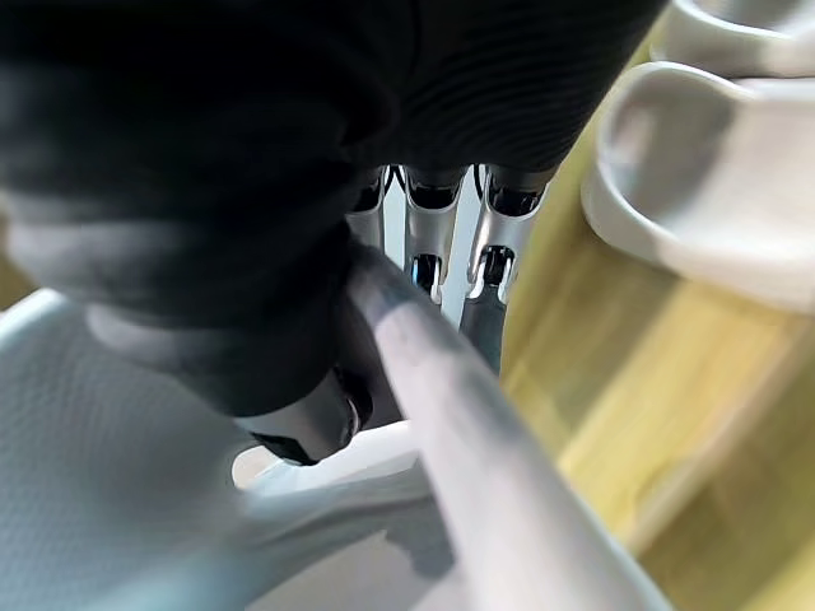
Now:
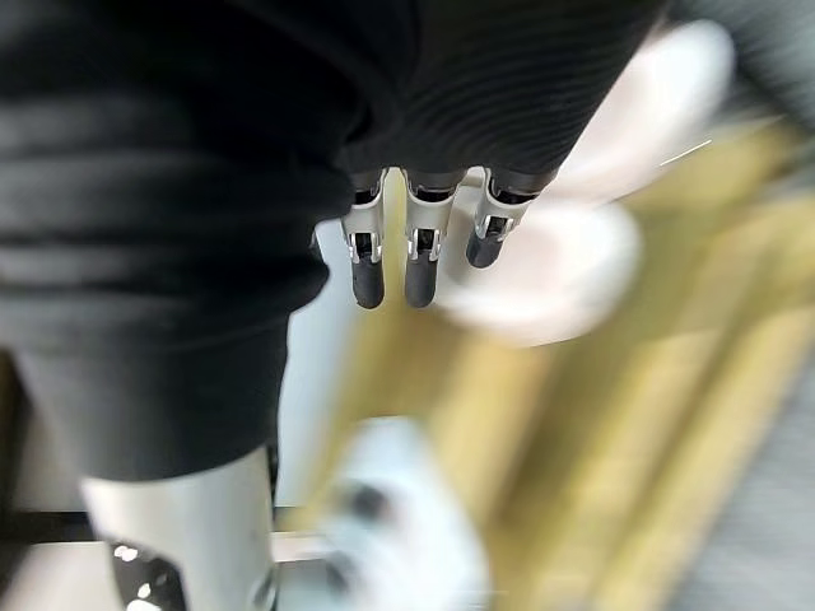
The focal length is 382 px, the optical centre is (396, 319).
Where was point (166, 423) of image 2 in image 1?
on the gripper
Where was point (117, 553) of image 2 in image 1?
on the gripper
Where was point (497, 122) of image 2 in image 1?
on the gripper
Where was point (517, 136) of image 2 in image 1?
on the gripper
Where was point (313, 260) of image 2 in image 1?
on the gripper
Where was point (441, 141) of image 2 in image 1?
on the gripper
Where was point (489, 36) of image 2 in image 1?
on the gripper
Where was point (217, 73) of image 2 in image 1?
on the gripper
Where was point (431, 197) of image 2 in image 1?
on the gripper
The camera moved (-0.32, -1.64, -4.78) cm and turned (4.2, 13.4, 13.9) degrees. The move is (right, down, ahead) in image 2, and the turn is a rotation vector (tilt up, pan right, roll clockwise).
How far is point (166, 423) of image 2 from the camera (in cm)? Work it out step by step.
Match in image 1: it moves with the camera, so can't triangulate
Estimated depth ≈ 5.2 cm
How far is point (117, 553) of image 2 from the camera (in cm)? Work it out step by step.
Match in image 1: it moves with the camera, so can't triangulate
Estimated depth ≈ 5.8 cm
